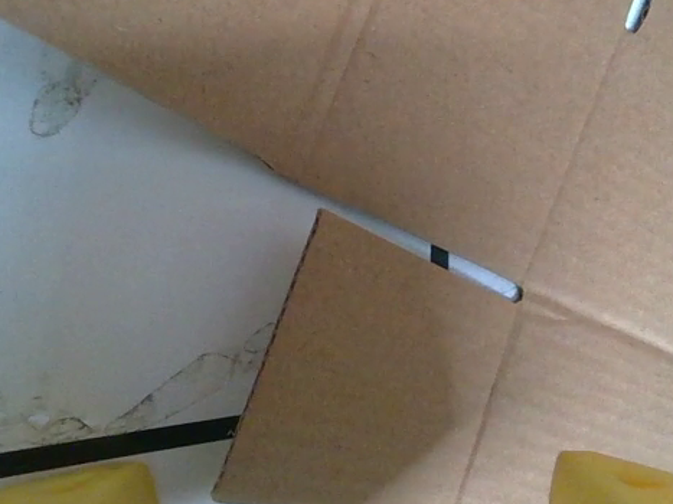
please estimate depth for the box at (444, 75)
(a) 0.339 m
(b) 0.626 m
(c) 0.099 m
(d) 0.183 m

c

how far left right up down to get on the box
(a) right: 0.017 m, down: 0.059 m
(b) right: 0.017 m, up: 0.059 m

b

